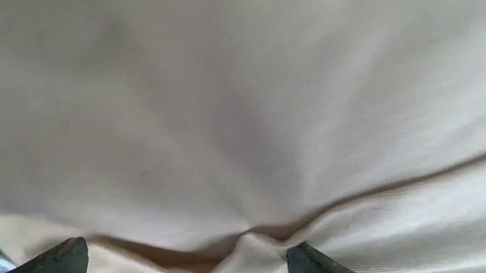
Robot, how far forward along the gripper's pointing direction is the cloth near (x=204, y=110) from your fingertips?
around 12 mm
how much to nudge the hand left or right for the cloth near (x=204, y=110)
right by 5 mm
